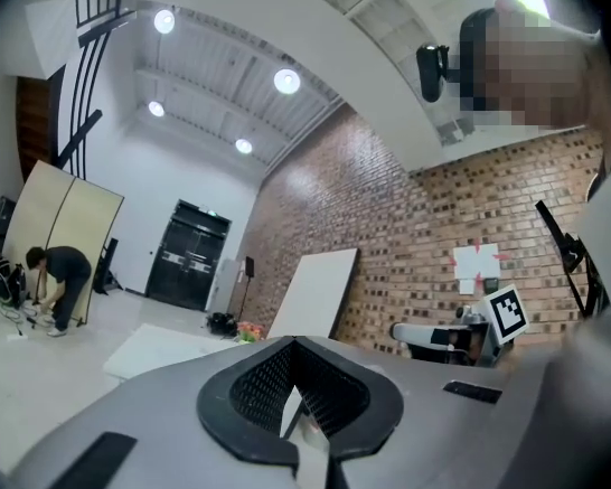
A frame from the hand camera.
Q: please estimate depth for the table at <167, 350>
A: Approximately 56.5cm.
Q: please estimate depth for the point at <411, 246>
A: Approximately 126.1cm.
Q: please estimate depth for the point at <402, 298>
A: Approximately 116.8cm.
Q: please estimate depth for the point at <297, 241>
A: Approximately 269.3cm.
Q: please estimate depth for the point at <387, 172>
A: Approximately 172.0cm.
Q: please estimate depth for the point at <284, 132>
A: Approximately 505.0cm.
